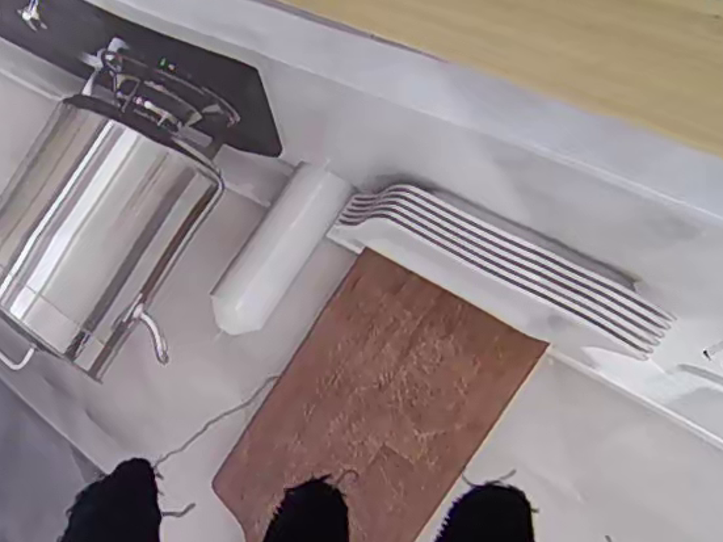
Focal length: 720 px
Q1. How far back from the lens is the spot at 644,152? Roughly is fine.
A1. ~54 cm

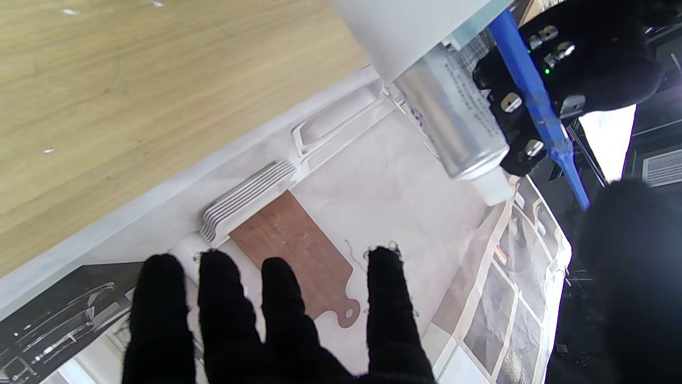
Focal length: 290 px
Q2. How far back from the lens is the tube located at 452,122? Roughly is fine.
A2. ~16 cm

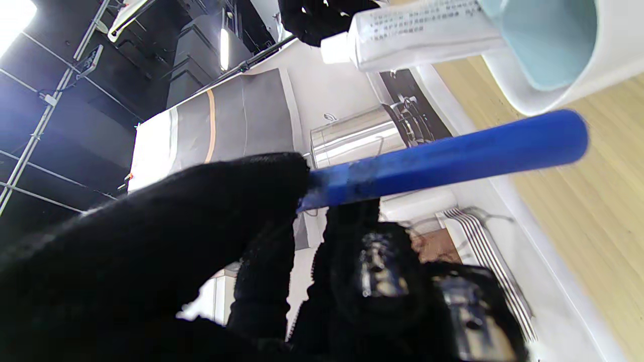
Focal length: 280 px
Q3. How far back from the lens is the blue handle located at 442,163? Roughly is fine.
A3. ~9 cm

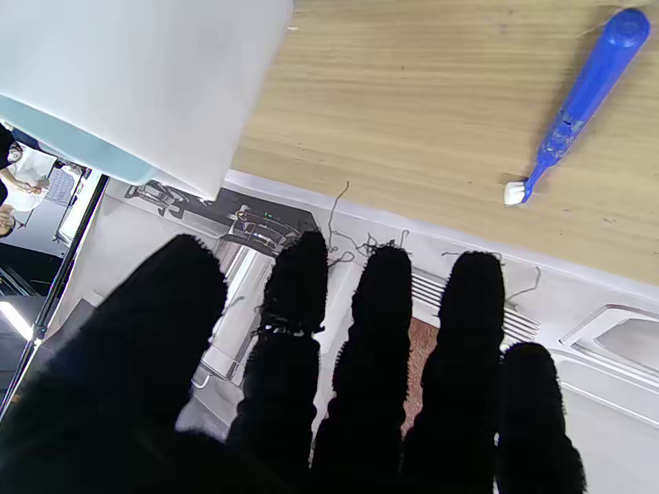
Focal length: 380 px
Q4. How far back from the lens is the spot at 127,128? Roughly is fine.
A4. ~13 cm

